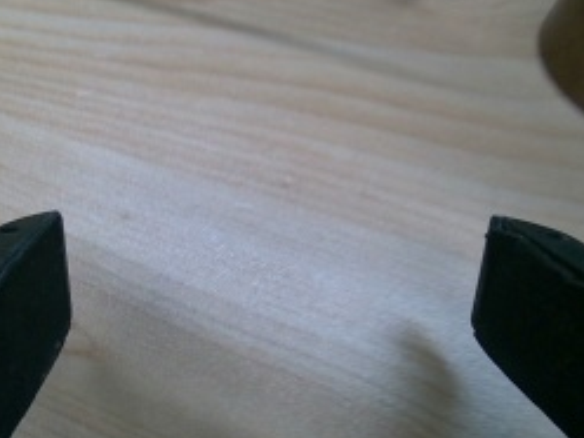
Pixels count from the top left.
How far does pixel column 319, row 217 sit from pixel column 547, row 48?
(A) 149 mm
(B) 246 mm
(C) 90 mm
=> C
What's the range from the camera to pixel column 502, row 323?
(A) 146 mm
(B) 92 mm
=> B
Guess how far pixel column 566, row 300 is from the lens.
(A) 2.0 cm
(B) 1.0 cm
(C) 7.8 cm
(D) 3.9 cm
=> C
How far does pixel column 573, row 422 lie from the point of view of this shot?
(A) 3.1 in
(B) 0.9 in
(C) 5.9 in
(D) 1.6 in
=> A
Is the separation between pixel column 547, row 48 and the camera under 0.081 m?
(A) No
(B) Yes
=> A
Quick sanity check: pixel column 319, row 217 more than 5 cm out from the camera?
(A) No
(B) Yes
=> B
